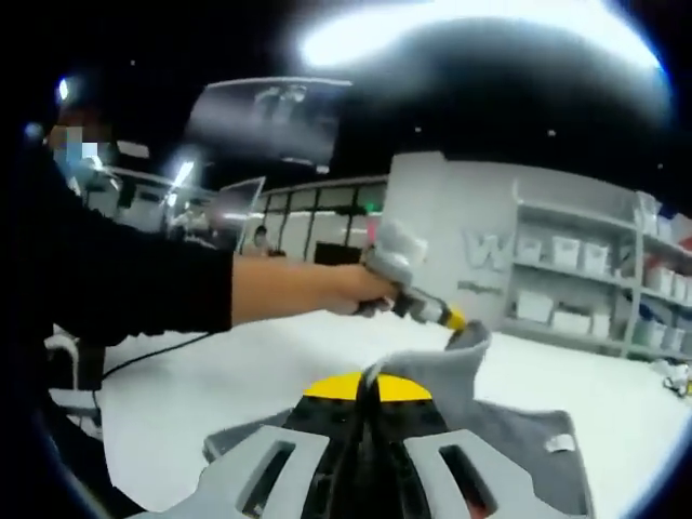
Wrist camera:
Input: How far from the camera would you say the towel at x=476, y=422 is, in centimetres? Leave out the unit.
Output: 24.1
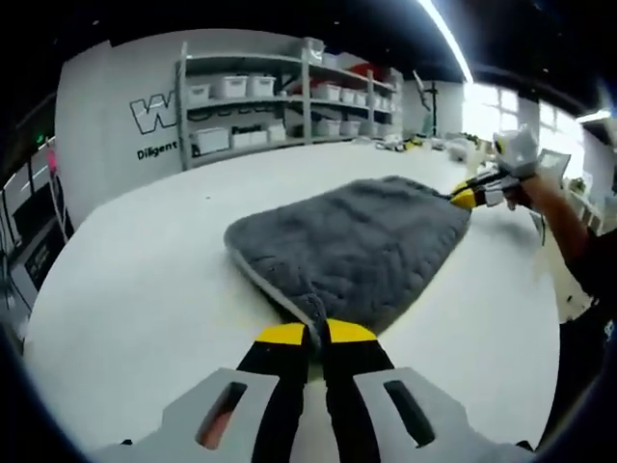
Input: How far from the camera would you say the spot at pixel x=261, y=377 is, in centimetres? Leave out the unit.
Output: 6.3
